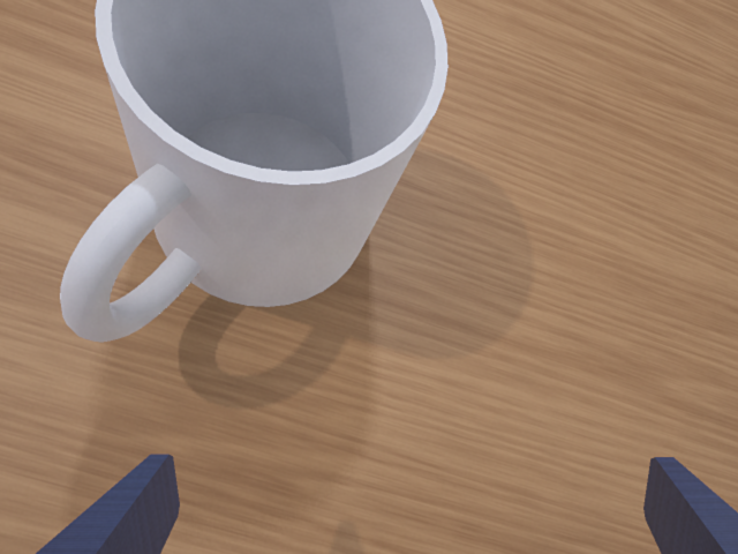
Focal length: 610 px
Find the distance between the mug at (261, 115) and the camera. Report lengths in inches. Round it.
approximately 9 inches
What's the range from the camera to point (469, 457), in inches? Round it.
approximately 8 inches
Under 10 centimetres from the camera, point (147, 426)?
no
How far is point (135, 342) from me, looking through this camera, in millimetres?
approximately 200 millimetres
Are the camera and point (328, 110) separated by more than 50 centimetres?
no
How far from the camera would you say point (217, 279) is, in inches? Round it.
approximately 8 inches
